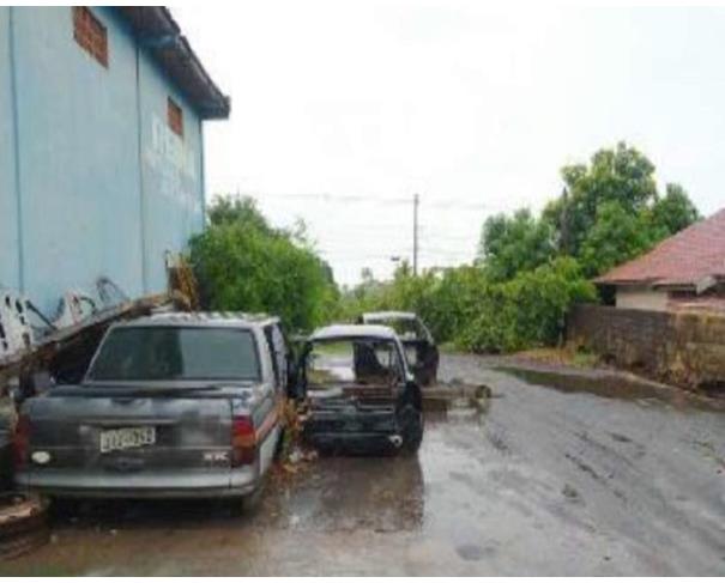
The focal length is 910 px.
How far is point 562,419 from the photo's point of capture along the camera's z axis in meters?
14.4

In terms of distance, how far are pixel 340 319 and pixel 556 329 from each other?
813 cm

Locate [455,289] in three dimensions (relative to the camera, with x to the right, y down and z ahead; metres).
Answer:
(3.53, -0.09, 34.41)

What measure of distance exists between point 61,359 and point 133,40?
281 inches

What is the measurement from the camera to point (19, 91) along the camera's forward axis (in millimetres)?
10008

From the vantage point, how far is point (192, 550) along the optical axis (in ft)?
22.4

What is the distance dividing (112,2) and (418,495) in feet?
28.7

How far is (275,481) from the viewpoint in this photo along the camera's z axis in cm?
943

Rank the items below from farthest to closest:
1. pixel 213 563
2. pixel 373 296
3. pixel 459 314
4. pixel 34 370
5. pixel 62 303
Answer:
pixel 373 296, pixel 459 314, pixel 62 303, pixel 34 370, pixel 213 563

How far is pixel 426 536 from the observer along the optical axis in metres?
7.30

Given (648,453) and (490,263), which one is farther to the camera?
(490,263)

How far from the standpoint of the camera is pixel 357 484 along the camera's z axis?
30.9 ft

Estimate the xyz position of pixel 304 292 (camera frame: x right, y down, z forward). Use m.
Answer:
(-1.15, 0.02, 18.14)

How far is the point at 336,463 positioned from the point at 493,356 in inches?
801

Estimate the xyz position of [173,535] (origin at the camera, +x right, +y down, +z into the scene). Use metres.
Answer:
(-1.50, 1.93, 7.20)

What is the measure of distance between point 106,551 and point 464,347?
2633cm

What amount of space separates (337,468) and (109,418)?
366cm

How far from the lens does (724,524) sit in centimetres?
791

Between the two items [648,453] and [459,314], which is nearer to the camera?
[648,453]

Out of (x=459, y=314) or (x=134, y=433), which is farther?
(x=459, y=314)

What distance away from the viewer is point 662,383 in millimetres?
20531

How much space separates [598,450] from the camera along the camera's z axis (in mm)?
11555

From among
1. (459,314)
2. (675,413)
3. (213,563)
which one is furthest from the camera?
(459,314)
